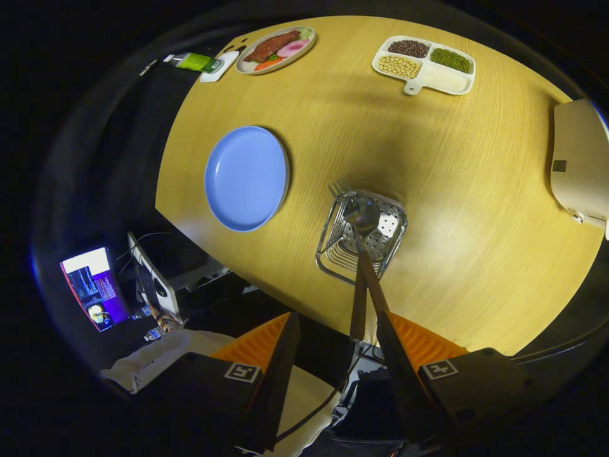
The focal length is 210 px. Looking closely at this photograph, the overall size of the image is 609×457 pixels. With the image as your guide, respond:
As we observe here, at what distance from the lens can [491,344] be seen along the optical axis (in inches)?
8.24

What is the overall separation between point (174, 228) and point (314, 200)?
1.206m

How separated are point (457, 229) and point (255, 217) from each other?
13.16 inches

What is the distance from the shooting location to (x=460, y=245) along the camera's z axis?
0.231 m

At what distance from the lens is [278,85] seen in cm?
30.7

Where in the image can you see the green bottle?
[197,61]

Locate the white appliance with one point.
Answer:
[587, 165]

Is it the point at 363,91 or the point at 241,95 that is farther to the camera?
the point at 241,95

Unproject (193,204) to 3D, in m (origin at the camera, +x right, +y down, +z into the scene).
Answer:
(-0.288, -0.071, 0.476)

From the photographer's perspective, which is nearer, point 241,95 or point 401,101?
point 401,101

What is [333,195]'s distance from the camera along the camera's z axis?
29.9 cm

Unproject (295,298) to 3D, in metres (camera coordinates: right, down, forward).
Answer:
(-0.022, 0.157, 0.388)

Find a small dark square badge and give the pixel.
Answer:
(559, 165)

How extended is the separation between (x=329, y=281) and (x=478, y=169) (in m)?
0.312

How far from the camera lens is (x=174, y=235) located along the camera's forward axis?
1187 millimetres

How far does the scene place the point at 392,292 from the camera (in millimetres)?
288

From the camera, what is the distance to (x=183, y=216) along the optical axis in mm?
516

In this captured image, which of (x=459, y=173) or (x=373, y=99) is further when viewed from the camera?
(x=373, y=99)

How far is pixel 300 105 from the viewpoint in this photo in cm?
29.7

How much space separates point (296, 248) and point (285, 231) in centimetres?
3.8
